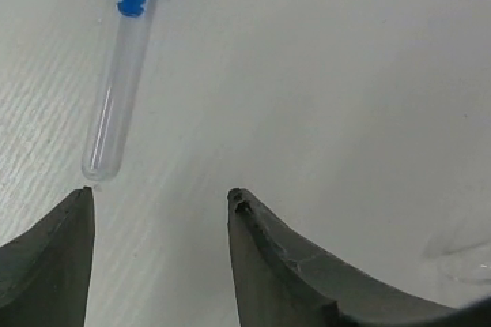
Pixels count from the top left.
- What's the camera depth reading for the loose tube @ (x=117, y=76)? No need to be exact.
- 215 mm
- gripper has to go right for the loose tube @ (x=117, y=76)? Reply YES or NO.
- NO
